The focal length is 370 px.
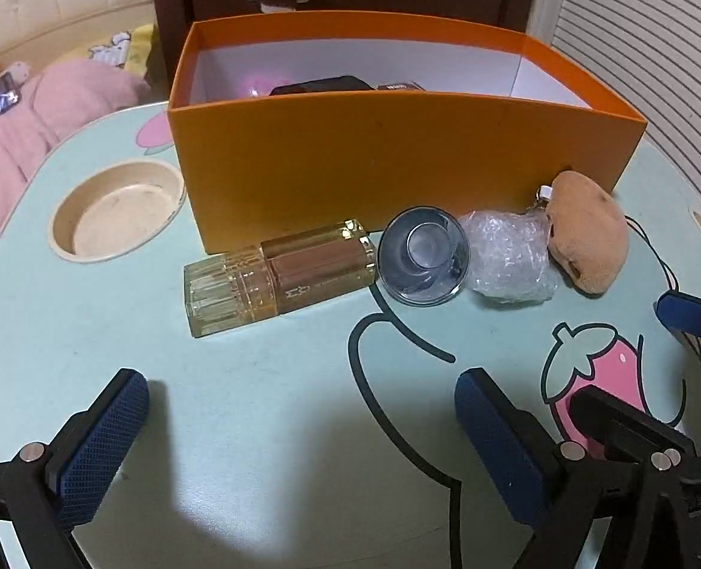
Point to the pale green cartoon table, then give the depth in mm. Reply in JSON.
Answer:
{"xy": [243, 459], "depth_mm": 99}

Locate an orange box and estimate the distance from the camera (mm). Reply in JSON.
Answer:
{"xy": [398, 160], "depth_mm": 130}

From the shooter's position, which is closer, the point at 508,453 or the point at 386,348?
the point at 508,453

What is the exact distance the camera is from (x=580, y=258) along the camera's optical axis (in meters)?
0.135

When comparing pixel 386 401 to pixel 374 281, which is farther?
pixel 374 281

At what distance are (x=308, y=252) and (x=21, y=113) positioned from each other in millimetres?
606

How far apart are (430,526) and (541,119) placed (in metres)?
0.152

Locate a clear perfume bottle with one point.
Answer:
[279, 277]

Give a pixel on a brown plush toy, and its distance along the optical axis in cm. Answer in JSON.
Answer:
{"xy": [588, 232], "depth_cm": 13.4}

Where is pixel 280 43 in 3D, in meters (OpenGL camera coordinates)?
(-0.038, 0.144, -0.184)

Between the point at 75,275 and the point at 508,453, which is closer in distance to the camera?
the point at 508,453

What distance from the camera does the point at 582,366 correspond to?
12.7 centimetres

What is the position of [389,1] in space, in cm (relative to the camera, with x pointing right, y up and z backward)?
(9.6, 55.0, -56.8)

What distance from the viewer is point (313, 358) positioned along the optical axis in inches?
4.79

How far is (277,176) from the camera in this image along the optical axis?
12.4 centimetres

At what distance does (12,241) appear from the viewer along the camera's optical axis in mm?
140

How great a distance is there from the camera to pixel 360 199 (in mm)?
141

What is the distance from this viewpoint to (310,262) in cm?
12.7

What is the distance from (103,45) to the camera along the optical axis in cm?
45.8

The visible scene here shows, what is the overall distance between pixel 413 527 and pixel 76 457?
92mm

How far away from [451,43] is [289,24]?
110mm
